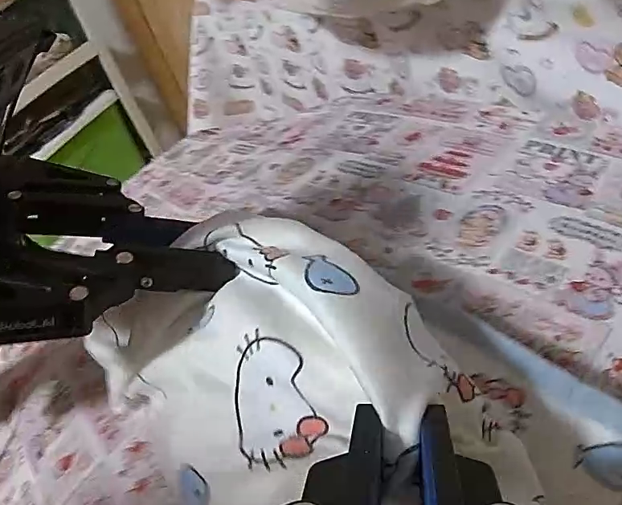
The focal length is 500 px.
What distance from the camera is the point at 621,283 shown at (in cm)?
19.7

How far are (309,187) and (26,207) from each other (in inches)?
8.19

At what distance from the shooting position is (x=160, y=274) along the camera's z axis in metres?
0.190

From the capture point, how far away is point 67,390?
30.0 centimetres

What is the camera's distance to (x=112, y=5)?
3.933 ft

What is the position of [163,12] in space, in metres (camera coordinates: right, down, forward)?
(-0.409, -0.629, 1.154)

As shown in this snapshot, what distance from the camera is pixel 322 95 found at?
0.578 metres

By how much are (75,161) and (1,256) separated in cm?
119.7

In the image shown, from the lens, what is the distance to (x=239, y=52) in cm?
65.6

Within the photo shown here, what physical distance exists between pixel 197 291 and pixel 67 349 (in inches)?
7.72

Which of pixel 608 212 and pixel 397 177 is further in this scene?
pixel 397 177

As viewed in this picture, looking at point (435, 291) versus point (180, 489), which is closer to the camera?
point (180, 489)

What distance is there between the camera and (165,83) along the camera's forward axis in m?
1.379

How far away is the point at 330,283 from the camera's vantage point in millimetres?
162

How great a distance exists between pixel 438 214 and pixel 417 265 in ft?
0.140

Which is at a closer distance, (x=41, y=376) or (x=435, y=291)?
(x=435, y=291)

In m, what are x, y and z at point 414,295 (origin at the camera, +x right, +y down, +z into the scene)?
(0.052, 0.021, 0.244)
